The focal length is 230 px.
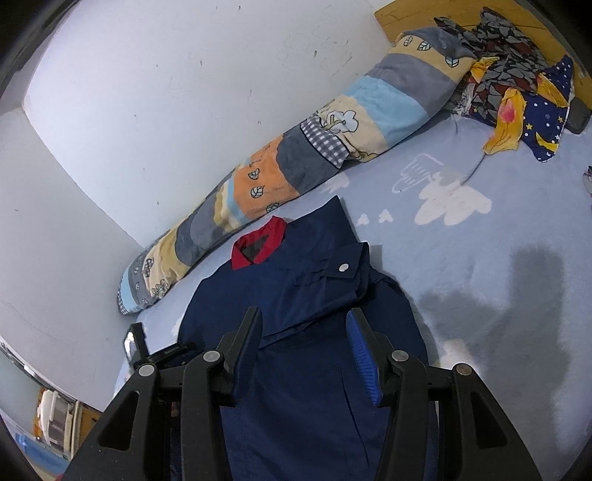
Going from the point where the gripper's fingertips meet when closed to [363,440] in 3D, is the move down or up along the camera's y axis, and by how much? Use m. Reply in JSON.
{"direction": "down", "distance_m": 0.145}

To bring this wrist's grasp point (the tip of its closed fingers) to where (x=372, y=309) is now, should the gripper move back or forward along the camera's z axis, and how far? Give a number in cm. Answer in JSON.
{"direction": "forward", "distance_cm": 12.0}

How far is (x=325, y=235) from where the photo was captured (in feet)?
1.289

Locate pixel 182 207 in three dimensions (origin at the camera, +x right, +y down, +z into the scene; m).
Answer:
(-0.654, -0.258, 1.128)

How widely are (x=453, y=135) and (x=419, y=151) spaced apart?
0.321 feet

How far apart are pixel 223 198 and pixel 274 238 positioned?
273mm

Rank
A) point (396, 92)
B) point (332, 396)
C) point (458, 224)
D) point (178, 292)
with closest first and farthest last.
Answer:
point (332, 396) → point (458, 224) → point (396, 92) → point (178, 292)

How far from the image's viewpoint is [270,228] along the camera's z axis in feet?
1.811

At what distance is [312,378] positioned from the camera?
0.241 m

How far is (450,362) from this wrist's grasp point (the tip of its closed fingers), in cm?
16.6

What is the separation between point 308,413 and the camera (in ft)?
0.694

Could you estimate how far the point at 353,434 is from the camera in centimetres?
16.9

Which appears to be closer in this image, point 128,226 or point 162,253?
point 162,253

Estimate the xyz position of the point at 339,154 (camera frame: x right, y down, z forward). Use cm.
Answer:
(9.1, -23.2, 49.5)

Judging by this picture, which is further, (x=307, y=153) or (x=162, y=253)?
(x=162, y=253)

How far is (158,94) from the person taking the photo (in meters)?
0.719

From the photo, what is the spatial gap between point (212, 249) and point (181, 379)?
74.2 cm

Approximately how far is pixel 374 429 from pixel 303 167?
21.33 inches

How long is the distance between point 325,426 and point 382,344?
18.3 cm

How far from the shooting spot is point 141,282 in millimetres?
783

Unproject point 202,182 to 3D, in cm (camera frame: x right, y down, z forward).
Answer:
(-51.1, -36.6, 106.5)

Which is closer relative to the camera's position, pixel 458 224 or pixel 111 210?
pixel 458 224

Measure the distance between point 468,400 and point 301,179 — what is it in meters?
0.565

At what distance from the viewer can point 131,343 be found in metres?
0.323

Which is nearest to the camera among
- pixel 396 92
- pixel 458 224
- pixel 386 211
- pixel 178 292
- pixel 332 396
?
pixel 332 396

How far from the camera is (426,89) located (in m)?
0.361

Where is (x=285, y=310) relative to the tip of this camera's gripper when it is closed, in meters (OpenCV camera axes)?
(-0.025, 0.052, 0.213)
